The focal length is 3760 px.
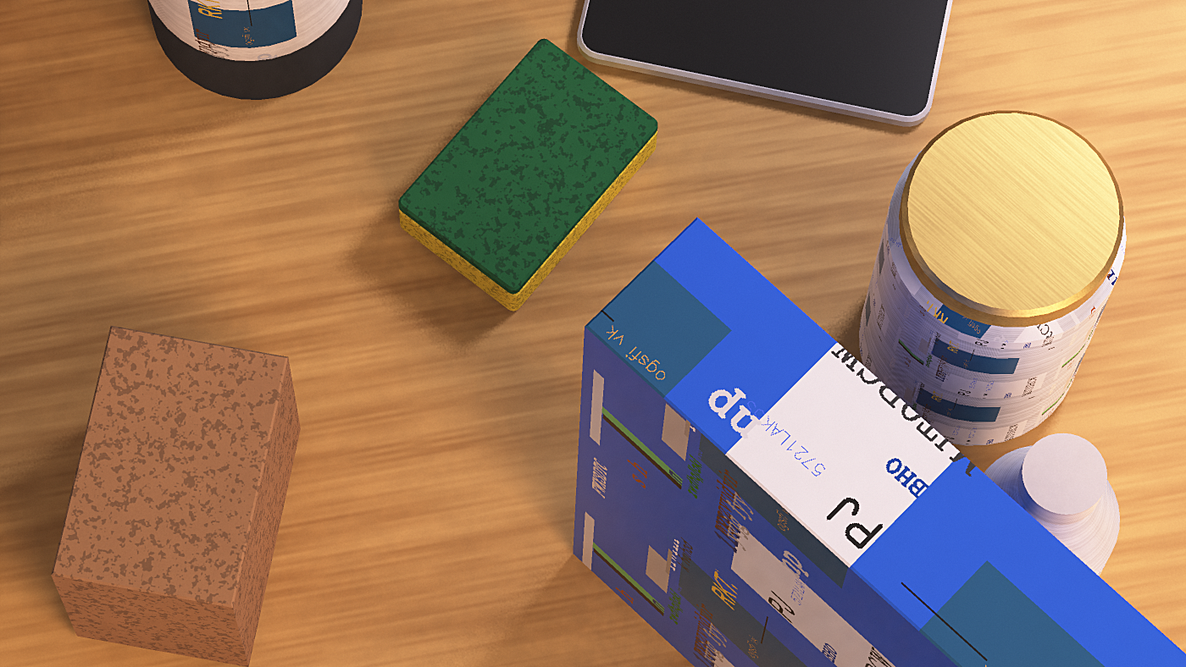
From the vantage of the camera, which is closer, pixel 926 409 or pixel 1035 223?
pixel 1035 223

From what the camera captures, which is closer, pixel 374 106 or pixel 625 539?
pixel 625 539

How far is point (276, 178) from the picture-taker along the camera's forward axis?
1536 millimetres

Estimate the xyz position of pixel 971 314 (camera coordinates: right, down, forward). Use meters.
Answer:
(0.138, -0.007, 1.372)

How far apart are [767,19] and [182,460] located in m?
0.33

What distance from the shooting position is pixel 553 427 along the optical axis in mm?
1503

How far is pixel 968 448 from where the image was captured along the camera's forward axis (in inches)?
59.19

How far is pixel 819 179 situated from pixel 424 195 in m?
0.16

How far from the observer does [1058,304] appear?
136.6 cm

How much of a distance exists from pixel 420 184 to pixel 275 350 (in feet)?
0.29

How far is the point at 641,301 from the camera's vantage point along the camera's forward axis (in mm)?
1236

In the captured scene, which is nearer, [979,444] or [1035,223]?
[1035,223]

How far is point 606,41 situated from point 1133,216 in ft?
0.75

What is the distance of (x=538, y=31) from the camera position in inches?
61.44

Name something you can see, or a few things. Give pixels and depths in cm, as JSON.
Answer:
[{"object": "sponge", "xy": [528, 174], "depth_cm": 151.0}]

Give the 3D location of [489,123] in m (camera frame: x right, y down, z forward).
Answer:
(-0.042, -0.085, 1.517)

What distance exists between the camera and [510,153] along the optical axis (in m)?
1.51

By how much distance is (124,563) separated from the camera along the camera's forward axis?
4.556 feet
